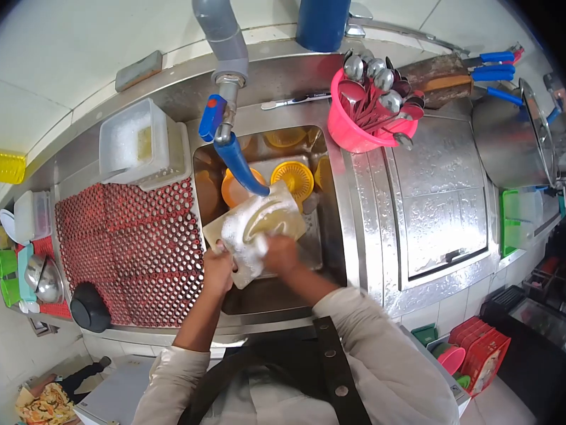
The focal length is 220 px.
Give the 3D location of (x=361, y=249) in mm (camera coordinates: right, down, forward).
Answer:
(177, 80, 459)

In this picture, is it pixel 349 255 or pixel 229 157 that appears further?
pixel 349 255

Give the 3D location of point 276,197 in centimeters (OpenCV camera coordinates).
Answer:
(-1.6, -3.6, 51.7)

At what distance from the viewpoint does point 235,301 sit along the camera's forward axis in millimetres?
523

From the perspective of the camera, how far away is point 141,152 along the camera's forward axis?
33.9 centimetres

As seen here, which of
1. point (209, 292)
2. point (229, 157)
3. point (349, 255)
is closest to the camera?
point (229, 157)

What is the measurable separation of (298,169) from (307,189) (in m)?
0.075

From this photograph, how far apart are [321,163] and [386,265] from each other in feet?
1.153

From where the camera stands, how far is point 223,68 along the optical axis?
0.499 feet

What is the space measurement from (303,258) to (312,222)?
132 millimetres

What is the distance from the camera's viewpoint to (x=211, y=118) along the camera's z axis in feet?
0.452

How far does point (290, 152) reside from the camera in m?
0.713

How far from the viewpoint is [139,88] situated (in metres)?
0.290

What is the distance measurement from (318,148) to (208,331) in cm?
54.4

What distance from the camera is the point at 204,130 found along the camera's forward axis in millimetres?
139

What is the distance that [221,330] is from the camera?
0.481m

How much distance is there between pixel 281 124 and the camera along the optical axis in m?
0.461

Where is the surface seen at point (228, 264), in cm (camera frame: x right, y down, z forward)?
(-9.9, 9.5, 38.1)

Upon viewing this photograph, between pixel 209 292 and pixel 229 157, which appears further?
pixel 209 292

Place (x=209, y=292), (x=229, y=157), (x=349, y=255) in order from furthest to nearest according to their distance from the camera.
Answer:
1. (x=349, y=255)
2. (x=209, y=292)
3. (x=229, y=157)

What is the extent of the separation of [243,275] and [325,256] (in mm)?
364

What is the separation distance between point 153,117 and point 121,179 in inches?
5.48
